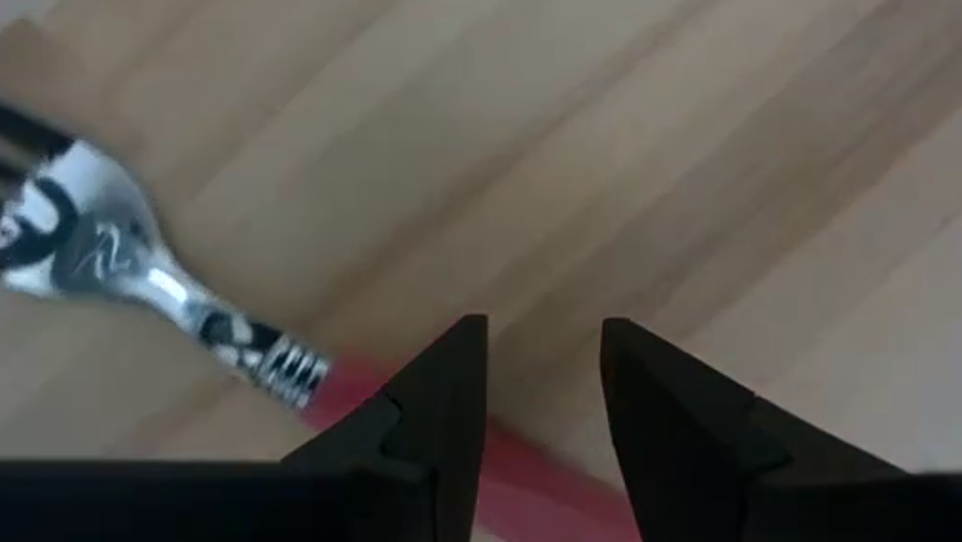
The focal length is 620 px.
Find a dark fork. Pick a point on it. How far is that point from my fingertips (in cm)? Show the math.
Where the fingertips would meet: pixel (555, 351), depth ≈ 11.0 cm
Dark fork: pixel (63, 232), depth ≈ 9.7 cm
Ahead = object depth − fingertip depth = 9.7 − 11.0 = -1.3 cm
Right of the fingertips ≈ -8.0 cm
Down from the fingertips ≈ -2.1 cm
Total distance = √(ahead² + right² + down²) = √((-1.3)² + (-8.0)² + (-2.1)²) = 8.4 cm
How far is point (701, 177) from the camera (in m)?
0.117
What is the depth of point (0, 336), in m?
0.100
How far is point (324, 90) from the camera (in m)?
0.104
